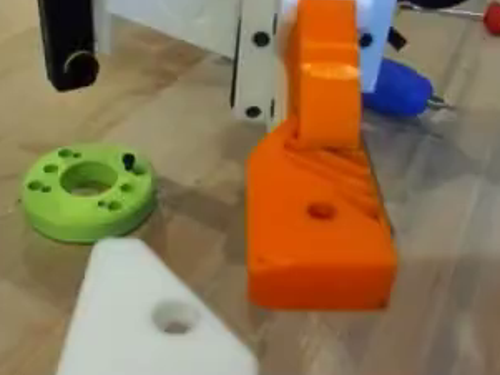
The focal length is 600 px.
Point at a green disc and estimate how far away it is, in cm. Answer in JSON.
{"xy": [88, 188], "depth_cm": 43.1}
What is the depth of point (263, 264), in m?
0.153
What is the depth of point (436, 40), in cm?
67.5
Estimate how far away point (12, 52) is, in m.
0.584
